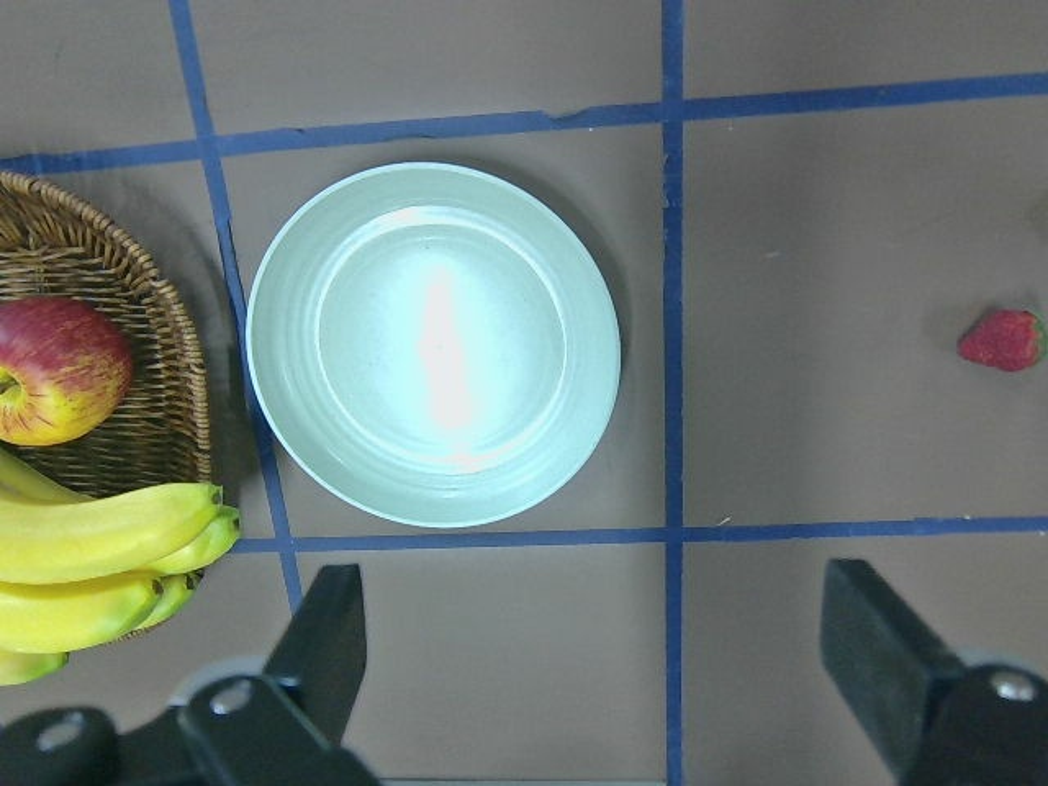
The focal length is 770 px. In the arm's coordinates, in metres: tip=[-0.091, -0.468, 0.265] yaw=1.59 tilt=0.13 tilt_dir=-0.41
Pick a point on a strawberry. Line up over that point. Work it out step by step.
Strawberry: at (1006, 339)
Spot straight below the gripper: (594, 315)
Gap right in the image ~ 0.205 m
Gap up in the image ~ -0.013 m
Image right, in the arm's axes = (cos(yaw), sin(yaw)) = (cos(1.59), sin(1.59)) = (-0.019, 1.000)
Image up, in the arm's axes = (-sin(yaw), cos(yaw)) = (-1.000, -0.019)
Move = gap right * image right + gap up * image up = 0.205 * (-0.019, 1.000) + (-0.013) * (-1.000, -0.019) = (0.009, 0.205) m
New position = tip + move = (-0.091, -0.468) + (0.009, 0.205) = (-0.082, -0.263) m
Distance to move = sqrt(0.009**2 + 0.205**2) = 0.205 m
Lined up before moving (within 0.02 m)? 0.205 >= 0.02, so no
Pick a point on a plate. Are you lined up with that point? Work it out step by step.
Plate: at (434, 328)
Spot straight below the gripper: (594, 315)
Gap right in the image ~ -0.085 m
Gap up in the image ~ -0.009 m
Image right, in the arm's axes = (cos(yaw), sin(yaw)) = (cos(1.59), sin(1.59)) = (-0.019, 1.000)
Image up, in the arm's axes = (-sin(yaw), cos(yaw)) = (-1.000, -0.019)
Move = gap right * image right + gap up * image up = -0.085 * (-0.019, 1.000) + (-0.009) * (-1.000, -0.019) = (0.011, -0.085) m
New position = tip + move = (-0.091, -0.468) + (0.011, -0.085) = (-0.080, -0.553) m
Distance to move = sqrt(0.011**2 + (-0.085)**2) = 0.086 m
Lined up (within 0.02 m)? 0.086 >= 0.02, so no
